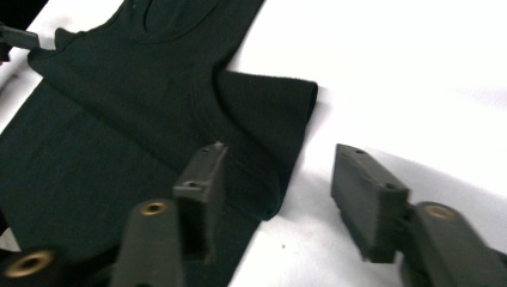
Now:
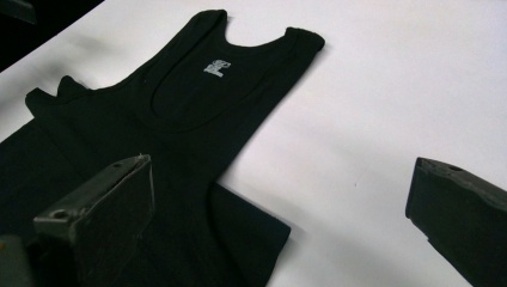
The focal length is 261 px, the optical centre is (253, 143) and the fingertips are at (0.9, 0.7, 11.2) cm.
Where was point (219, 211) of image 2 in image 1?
[229, 92]
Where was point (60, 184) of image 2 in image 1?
[74, 126]
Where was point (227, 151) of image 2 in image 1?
[230, 34]
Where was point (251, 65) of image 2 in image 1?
out of view
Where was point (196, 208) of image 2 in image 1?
[204, 97]
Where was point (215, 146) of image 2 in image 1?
[216, 34]
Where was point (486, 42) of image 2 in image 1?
out of view
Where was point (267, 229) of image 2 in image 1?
[287, 90]
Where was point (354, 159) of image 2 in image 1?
out of view
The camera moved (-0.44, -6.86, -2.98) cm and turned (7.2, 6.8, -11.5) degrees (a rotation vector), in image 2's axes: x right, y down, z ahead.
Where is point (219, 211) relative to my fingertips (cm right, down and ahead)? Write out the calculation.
In image 1: (229, 92)
Lens distortion: small
Corrected for the turn = (229, 92) rotated by (-7.2, -6.8, 11.5) degrees = (206, 118)
Parallax in y = 118 - 211 = -93 px
Pixels from centre = 118 - 143 = -25 px
Depth = (focal length · move down - pixels from centre · move ahead) / parallax = (261 · (-6.86) - (-25) · (-2.98)) / (-93) = (-1790.46 - 74.5) / (-93) = -1864.96 / (-93) = 20.1 cm
Right of the camera = (x - centre x) · depth / focal length = (219 - 253) · 20.1 / 261 = -2.6 cm
Down from the camera = (y - centre y) · depth / focal length = (211 - 143) · 20.1 / 261 = 5.2 cm
Offset = (right, down, depth) - fingertips = (-2.6, 5.2, 20.1) - (0.9, 0.7, 11.2) = (-3.5, 4.5, 8.9) cm
Between the fingers? no
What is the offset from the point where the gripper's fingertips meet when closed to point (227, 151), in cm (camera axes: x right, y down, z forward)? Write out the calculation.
In image 1: (230, 34)
Lens distortion: small
Corrected for the turn = (230, 34) rotated by (-7.2, -6.8, 11.5) degrees = (219, 64)
Parallax in y = 64 - 151 = -87 px
Pixels from centre = 64 - 143 = -79 px
Depth = (focal length · move down - pixels from centre · move ahead) / parallax = (261 · (-6.86) - (-79) · (-2.98)) / (-87) = (-1790.46 - 235.42) / (-87) = -2025.88 / (-87) = 23.3 cm
Right of the camera = (x - centre x) · depth / focal length = (227 - 253) · 23.3 / 261 = -2.3 cm
Down from the camera = (y - centre y) · depth / focal length = (151 - 143) · 23.3 / 261 = 0.7 cm
Offset = (right, down, depth) - fingertips = (-2.3, 0.7, 23.3) - (0.9, 0.7, 11.2) = (-3.2, 0.0, 12.1) cm
Between the fingers? no
